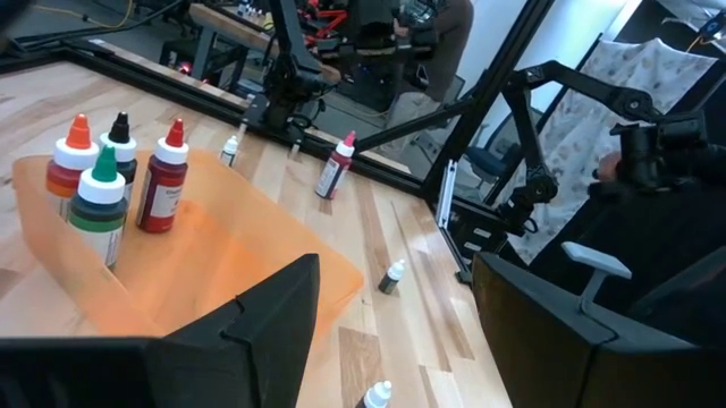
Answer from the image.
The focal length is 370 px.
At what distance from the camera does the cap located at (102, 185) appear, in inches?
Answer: Approximately 10.3 inches
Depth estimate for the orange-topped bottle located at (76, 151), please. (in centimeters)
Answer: Approximately 27.9 centimeters
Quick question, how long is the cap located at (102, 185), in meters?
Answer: Approximately 0.041 meters
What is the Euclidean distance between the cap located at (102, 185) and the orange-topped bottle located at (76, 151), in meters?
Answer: Approximately 0.046 meters
